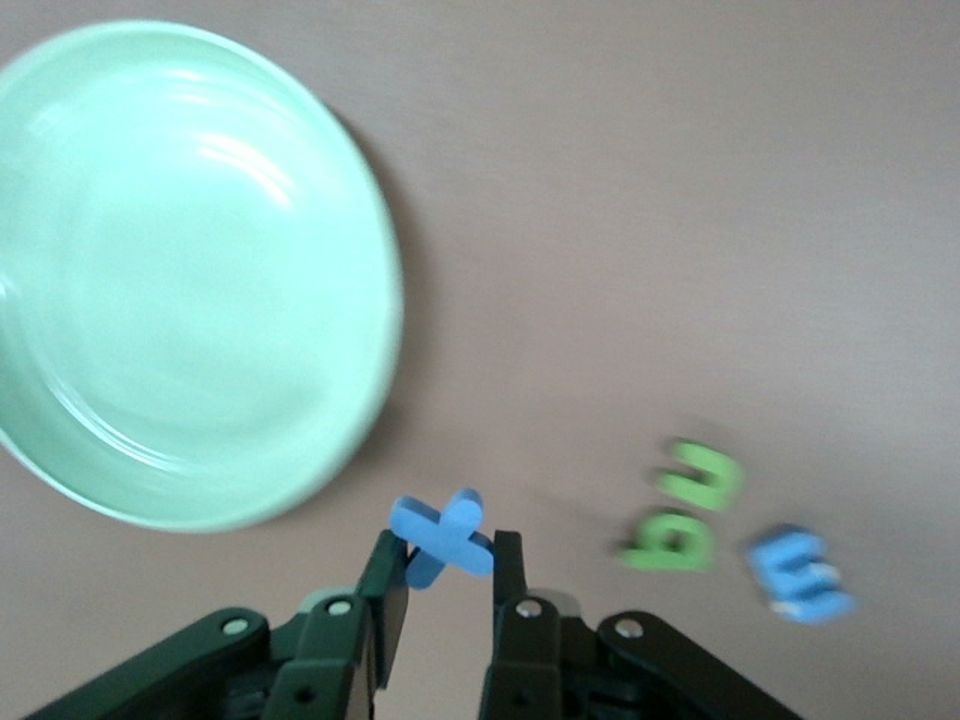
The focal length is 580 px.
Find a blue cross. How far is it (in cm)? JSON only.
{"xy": [444, 536], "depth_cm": 15.2}
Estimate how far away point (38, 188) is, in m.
0.250
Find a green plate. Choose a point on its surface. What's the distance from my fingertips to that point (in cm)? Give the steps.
Where the fingertips would meet: pixel (448, 586), depth ≈ 16.4 cm
Green plate: pixel (201, 303), depth ≈ 25.0 cm
Ahead = object depth - fingertip depth = 25.0 - 16.4 = 8.6 cm
Right of the fingertips ≈ -11.2 cm
Down from the fingertips ≈ -8.9 cm
Straight-line distance = √(ahead² + right² + down²) = √(8.6² + (-11.2)² + (-8.9)²) = 16.7 cm
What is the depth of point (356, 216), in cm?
22.9
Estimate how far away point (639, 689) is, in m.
0.100
